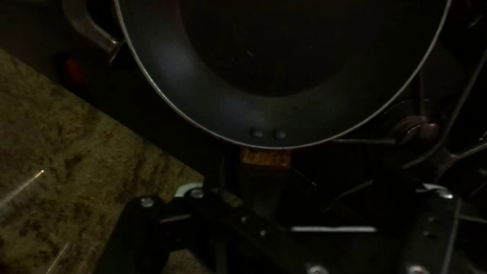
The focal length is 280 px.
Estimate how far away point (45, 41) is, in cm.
24.9
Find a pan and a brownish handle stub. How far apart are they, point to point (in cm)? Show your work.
Pan: pixel (278, 71), depth ~ 21.8 cm
Brownish handle stub: pixel (261, 157), depth ~ 21.4 cm
Gap in the image plane ~ 6.8 cm
Depth gap = 21.8 - 21.4 = 0.4 cm
Total distance = sqrt(gap in the image plane**2 + depth gap**2) = sqrt(6.8**2 + 0.4**2) = 6.8 cm
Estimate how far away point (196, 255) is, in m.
0.113
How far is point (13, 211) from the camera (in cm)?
31.9
